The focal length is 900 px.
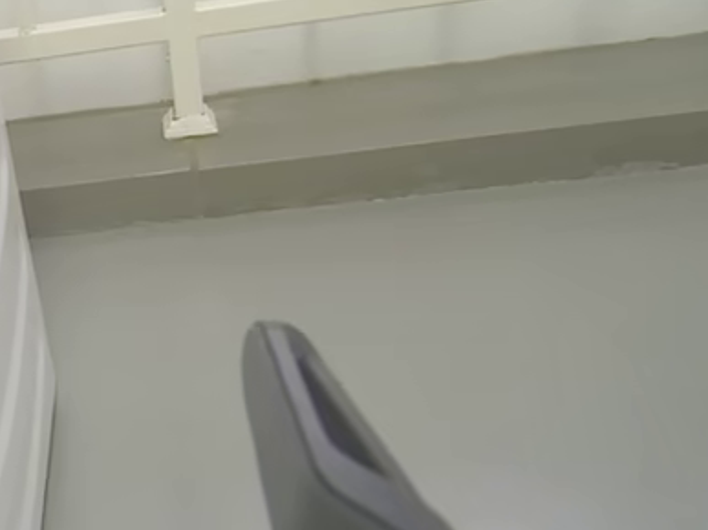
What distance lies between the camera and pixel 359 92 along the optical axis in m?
1.384

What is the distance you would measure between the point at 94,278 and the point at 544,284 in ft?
1.654

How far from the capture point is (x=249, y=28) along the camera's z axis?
124.2cm

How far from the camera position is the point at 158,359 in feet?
3.104

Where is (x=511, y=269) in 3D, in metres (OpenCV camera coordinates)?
(0.161, 0.006, 1.103)

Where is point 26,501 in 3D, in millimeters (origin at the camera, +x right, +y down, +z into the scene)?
(-244, 185, 654)

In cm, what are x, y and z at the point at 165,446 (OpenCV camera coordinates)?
(-17.0, 17.1, 82.8)

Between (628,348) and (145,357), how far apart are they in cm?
46.1

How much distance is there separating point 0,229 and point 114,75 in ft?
2.219

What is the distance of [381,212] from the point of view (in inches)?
48.43

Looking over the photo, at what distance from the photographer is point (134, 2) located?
1218mm

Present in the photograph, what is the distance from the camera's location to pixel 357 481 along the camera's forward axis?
0.289 ft

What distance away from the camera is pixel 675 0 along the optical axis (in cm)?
146.7

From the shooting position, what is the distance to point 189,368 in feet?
3.052

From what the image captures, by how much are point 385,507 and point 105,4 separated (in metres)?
1.235

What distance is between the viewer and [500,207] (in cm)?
123.7
